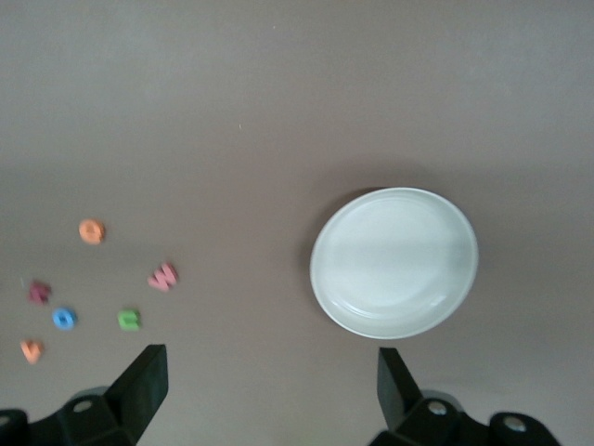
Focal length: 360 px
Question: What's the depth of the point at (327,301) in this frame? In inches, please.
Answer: 17.7 in

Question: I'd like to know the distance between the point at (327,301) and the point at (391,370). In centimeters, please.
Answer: 32.5 cm

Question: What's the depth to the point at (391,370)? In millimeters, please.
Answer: 127 mm

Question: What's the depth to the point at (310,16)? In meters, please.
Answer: 0.364 m

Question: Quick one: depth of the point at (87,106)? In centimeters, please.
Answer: 38.7 cm

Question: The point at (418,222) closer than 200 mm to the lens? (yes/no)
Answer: no

